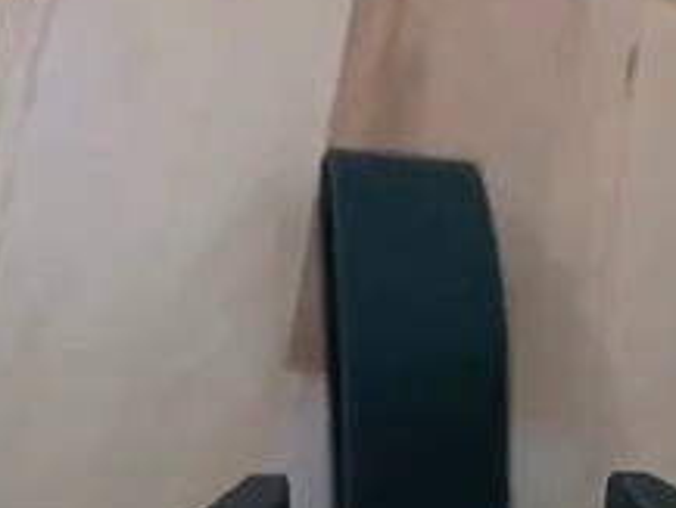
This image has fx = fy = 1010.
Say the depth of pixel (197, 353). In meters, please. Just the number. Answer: 0.122
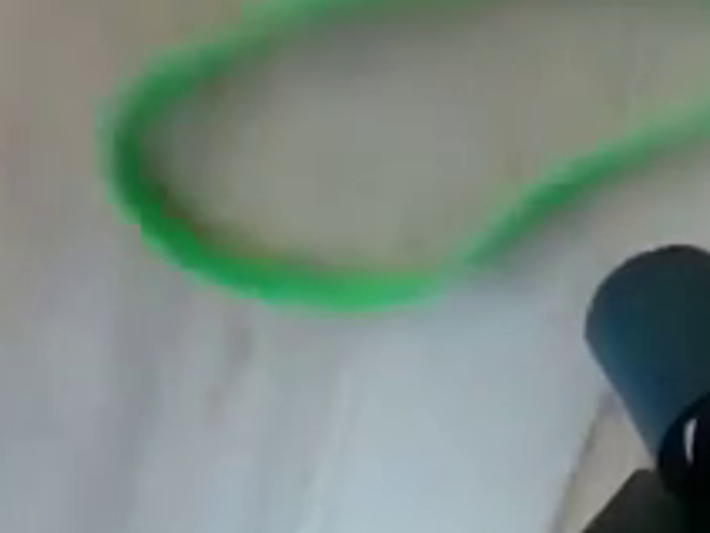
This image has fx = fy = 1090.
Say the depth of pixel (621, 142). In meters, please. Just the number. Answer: 0.126
